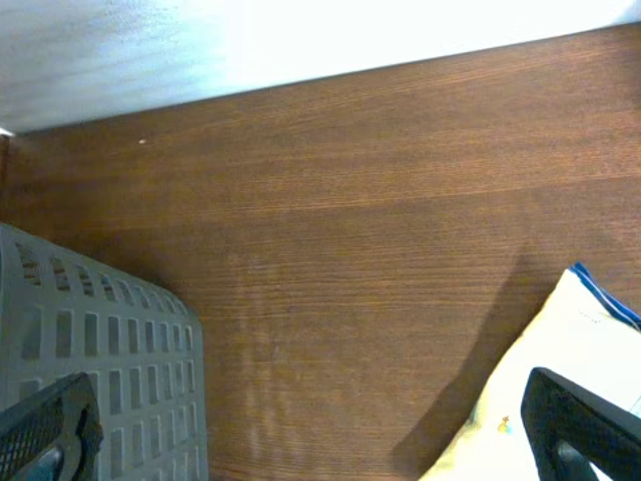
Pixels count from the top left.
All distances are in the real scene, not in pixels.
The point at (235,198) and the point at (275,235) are 65 millimetres apart.
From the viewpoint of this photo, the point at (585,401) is 77 millimetres away.
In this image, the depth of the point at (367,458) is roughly 387 millimetres.
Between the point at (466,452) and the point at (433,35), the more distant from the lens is the point at (433,35).
